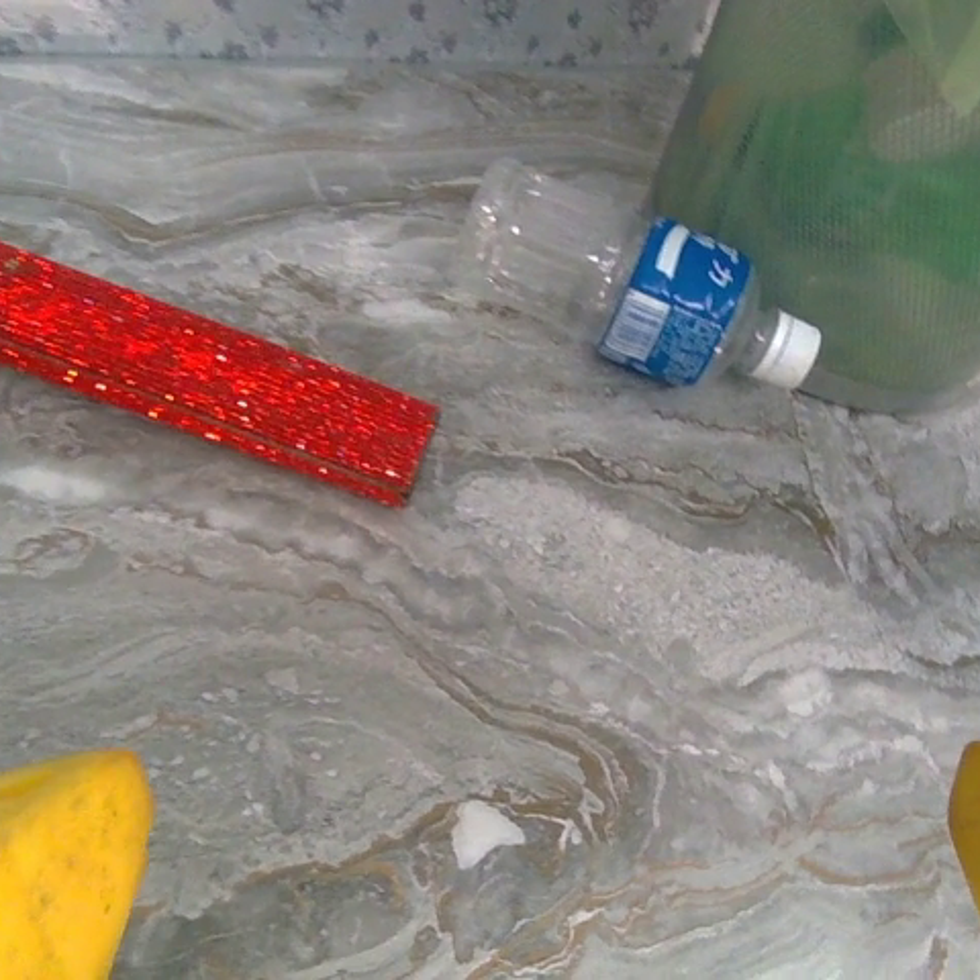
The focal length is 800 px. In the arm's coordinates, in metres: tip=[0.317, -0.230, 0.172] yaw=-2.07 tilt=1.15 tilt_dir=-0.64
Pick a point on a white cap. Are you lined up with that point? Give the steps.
White cap: pixel (789, 352)
Where the gripper would land if lowered straight down: below the image
Gap right in the image ≈ 0.140 m
Gap up in the image ≈ 0.232 m
Image right, in the arm's axes = (cos(yaw), sin(yaw)) = (cos(-2.07), sin(-2.07)) = (-0.479, -0.878)
Image up, in the arm's axes = (-sin(yaw), cos(yaw)) = (0.878, -0.479)
Move = gap right × image right + gap up × image up = 0.140 × (-0.479, -0.878) + 0.232 × (0.878, -0.479) = (0.137, -0.234) m
New position = tip + move = (0.317, -0.230) + (0.137, -0.234) = (0.454, -0.464) m
Length of the move = √(0.137² + (-0.234)²) = 0.271 m
Lined up (within 0.02 m)? 0.271 ≥ 0.02, so no
